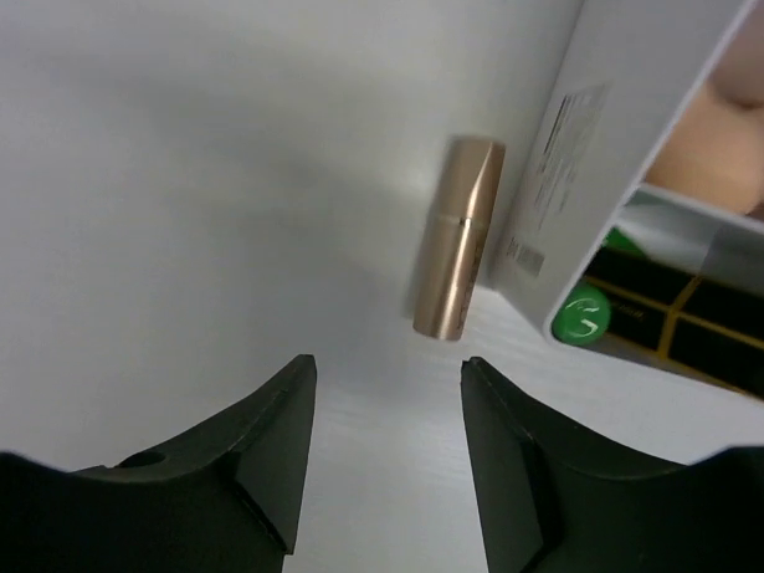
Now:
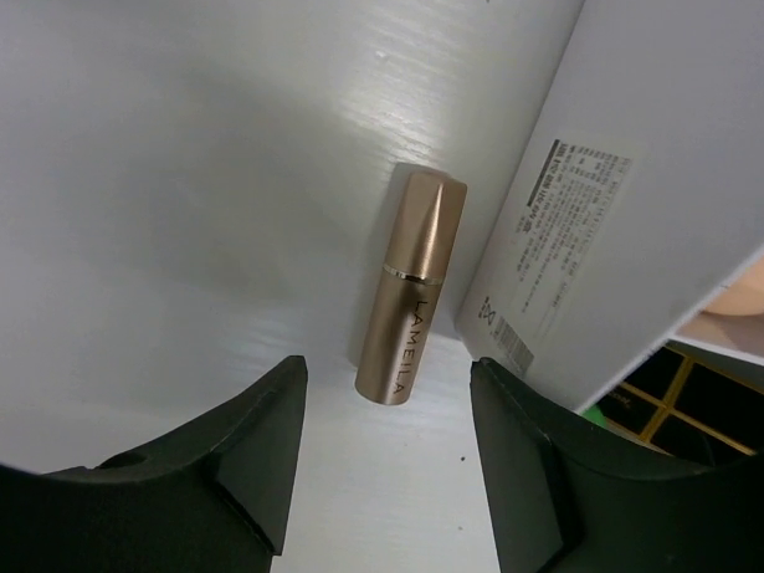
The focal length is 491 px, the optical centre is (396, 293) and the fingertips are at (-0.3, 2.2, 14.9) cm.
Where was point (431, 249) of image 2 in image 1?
[480, 199]
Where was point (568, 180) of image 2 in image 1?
[570, 122]
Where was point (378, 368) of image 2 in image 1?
[433, 307]
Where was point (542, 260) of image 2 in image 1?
[551, 186]
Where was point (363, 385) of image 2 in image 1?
[421, 323]
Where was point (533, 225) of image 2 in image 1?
[547, 166]
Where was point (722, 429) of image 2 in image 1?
[724, 324]
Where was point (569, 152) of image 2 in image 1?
[572, 101]
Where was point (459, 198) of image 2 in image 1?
[499, 156]
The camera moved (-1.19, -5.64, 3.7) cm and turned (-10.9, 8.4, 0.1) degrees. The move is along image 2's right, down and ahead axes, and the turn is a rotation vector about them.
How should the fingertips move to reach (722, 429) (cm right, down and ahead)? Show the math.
In image 1: (724, 324)
Lens distortion: small
With the camera's turn undone = (724, 324) rotated by (10.9, -8.4, -0.1) degrees = (630, 231)
Parallax in y = 231 - 429 = -198 px
Pixels from centre = 231 - 293 = -62 px
Depth = (focal length * move down - pixels from centre * move ahead) / parallax = (491 * (-5.64) - (-62) * 3.7) / (-198) = (-2769.24 - (-229.4)) / (-198) = -2539.84 / (-198) = 12.8 cm
Right of the camera = (x - centre x) * depth / focal length = (722 - 396) * 12.8 / 491 = 8.5 cm
Down from the camera = (y - centre y) * depth / focal length = (429 - 293) * 12.8 / 491 = 3.5 cm
Offset = (right, down, depth) - fingertips = (8.5, 3.5, 12.8) - (-0.3, 2.2, 14.9) = (8.8, 1.3, -2.1) cm
Would the fingertips close on that exact spot? no
